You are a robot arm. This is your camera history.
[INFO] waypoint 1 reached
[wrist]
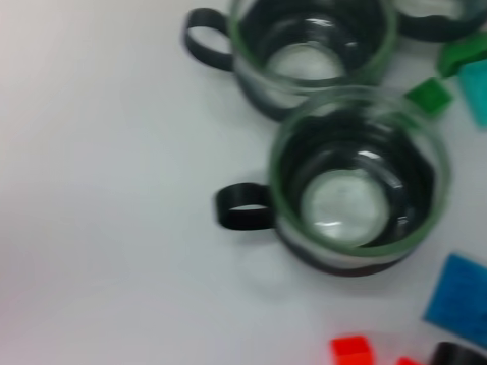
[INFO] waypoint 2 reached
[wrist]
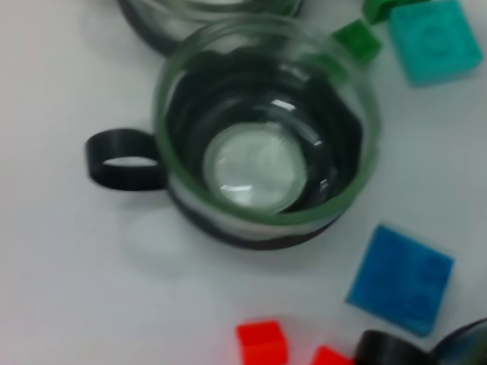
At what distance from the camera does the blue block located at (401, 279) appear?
8.9 inches.
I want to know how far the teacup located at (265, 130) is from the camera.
9.7 inches.
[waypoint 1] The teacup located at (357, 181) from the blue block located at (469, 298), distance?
2.9 inches.
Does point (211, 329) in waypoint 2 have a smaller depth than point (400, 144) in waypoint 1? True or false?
True.
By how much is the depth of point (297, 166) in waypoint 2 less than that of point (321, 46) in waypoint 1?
3.1 inches.
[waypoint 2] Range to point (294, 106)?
9.4 inches.
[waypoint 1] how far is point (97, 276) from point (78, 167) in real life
2.2 inches.
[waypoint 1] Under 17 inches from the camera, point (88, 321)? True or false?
True.
